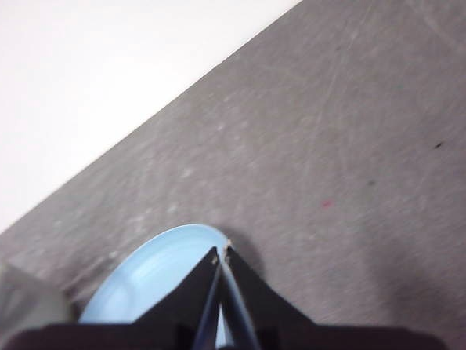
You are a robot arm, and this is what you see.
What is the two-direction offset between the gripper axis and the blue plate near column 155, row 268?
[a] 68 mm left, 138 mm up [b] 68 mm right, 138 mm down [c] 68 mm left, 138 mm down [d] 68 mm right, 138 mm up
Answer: [c]
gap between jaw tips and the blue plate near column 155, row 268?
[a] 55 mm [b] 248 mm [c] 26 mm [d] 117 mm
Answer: [b]
